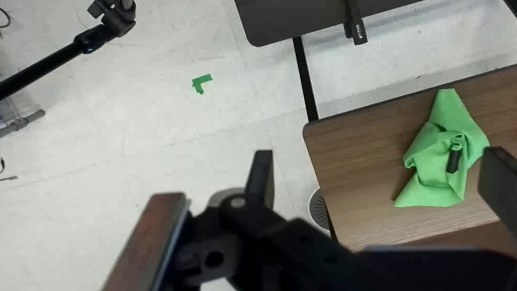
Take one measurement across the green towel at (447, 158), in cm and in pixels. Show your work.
Real size: about 10.9 cm
Edges: (412, 142), (470, 169)
Size in pixels = sqrt((470 - 412)^2 + (169 - 142)^2) = 64 px
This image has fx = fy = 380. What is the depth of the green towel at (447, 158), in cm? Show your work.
Depth = focal length * real size / size in pixels = 380 * 10.9 / 64 = 64.7 cm
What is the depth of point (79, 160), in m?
1.491
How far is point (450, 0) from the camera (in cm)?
126.7
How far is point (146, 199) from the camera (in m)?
1.546
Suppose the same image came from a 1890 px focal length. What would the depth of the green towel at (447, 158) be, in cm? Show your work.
Depth = focal length * real size / size in pixels = 1890 * 10.9 / 64 = 321.9 cm
